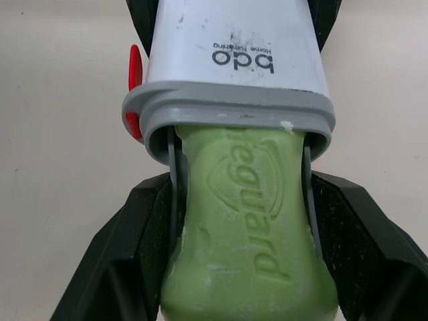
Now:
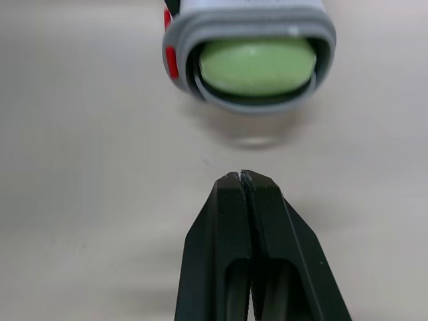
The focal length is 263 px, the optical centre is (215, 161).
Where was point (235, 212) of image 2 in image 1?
on the gripper
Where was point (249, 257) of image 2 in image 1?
on the gripper
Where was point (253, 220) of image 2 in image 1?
on the gripper
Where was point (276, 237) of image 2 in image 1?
on the gripper
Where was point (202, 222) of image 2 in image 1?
on the gripper
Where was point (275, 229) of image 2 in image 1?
on the gripper
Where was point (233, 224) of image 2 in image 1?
on the gripper
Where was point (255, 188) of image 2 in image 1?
on the gripper
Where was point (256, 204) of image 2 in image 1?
on the gripper
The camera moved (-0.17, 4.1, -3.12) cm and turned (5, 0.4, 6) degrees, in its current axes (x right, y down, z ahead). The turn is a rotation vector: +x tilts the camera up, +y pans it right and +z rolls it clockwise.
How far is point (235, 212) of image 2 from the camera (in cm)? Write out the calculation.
In image 1: it moves with the camera, so can't triangulate
Estimated depth: about 6.7 cm
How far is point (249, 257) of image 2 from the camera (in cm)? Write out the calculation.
In image 1: it moves with the camera, so can't triangulate
Estimated depth: about 5.8 cm
